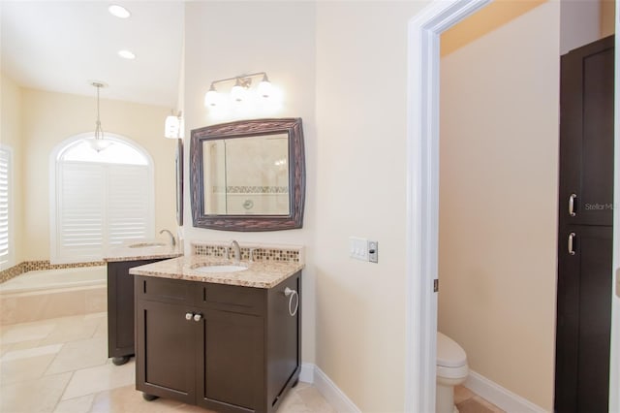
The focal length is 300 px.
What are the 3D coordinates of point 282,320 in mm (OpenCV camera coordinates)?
(-175, 720, 1893)

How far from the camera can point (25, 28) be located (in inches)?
105

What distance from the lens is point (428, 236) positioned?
131 cm

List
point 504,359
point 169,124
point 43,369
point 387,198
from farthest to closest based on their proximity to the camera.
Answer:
point 169,124
point 43,369
point 504,359
point 387,198

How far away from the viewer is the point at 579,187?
1563mm

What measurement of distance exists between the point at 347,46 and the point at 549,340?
2.08 m

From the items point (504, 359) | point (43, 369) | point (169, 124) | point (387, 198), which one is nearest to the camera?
point (387, 198)

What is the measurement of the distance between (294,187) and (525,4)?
1.83m

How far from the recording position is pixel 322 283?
82.7 inches

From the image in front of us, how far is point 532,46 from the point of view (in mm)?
1784

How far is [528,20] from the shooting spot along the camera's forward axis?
70.8 inches

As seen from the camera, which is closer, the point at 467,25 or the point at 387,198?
the point at 387,198

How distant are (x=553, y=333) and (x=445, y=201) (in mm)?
1032

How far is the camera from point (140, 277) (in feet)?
6.33

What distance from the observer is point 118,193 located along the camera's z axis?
446 cm

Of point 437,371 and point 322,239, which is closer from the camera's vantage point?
point 437,371

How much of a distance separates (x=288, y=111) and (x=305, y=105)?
0.46 feet

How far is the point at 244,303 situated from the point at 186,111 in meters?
1.73

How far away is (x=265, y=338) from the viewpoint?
1.68 m

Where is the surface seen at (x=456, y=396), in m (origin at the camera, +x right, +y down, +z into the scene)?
(1.00, 1.28, 2.03)

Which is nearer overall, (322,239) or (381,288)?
(381,288)

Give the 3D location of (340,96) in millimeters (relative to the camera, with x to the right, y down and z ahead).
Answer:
(192, -692, 1885)

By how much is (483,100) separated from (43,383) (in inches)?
145
